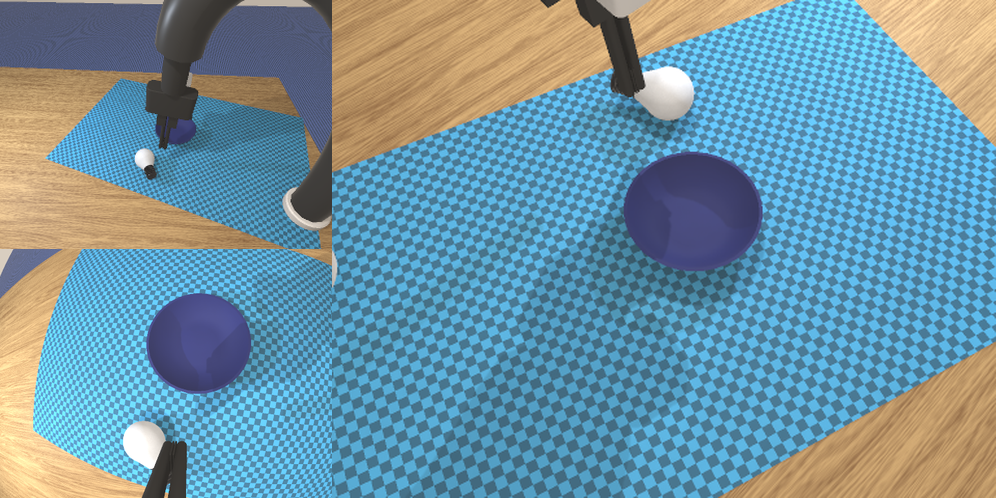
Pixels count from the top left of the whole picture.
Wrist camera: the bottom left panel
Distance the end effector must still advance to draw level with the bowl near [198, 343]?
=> 76 millimeters
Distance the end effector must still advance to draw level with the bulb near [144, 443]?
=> 30 millimeters
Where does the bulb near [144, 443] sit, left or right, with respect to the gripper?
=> left
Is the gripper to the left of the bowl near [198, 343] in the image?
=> yes
